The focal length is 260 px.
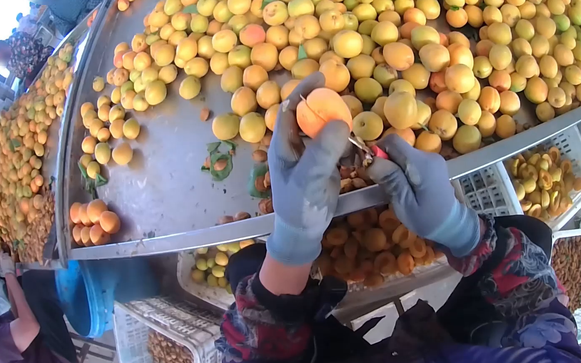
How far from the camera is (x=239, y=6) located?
395 millimetres

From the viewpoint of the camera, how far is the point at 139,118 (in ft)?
1.715

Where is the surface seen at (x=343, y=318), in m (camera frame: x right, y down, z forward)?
(0.148, 0.426, 0.697)

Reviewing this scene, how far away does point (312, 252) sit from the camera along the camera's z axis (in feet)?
0.773

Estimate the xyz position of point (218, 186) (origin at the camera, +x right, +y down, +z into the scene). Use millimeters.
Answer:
(-122, 10, 423)

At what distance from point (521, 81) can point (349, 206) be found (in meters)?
0.395

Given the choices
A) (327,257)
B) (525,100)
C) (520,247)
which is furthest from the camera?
(327,257)

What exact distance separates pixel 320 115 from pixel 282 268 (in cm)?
15.0

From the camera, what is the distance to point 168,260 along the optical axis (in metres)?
0.947

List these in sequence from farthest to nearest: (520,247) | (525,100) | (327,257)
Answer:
(327,257) > (525,100) > (520,247)

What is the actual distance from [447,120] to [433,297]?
1.960 feet

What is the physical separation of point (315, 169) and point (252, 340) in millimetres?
209

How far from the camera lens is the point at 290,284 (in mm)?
250

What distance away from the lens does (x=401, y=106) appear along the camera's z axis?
295 millimetres

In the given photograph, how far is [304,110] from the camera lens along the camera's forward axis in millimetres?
199

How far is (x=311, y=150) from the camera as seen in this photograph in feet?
0.635

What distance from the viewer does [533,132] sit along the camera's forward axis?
0.247 metres

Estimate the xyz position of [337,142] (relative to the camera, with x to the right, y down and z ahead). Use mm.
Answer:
(34, -28, 187)

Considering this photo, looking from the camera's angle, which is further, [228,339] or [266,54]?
[266,54]

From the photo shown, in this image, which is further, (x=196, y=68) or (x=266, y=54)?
(x=196, y=68)

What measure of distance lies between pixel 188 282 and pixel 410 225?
79.8cm

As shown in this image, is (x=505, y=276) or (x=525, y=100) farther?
(x=525, y=100)

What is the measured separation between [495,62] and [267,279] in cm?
47.5
